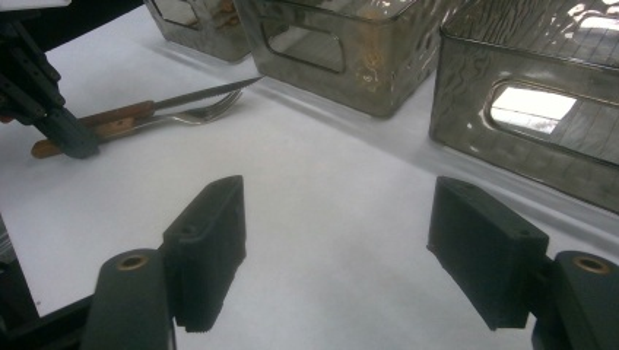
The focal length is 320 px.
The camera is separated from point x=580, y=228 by 165 mm.
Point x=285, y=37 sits 257 mm from the camera.
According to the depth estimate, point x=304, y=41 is 263 mm from the camera.
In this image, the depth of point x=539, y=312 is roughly 66 mm.
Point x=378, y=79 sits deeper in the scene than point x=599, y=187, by 56 mm.
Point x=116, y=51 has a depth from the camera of 408 mm.
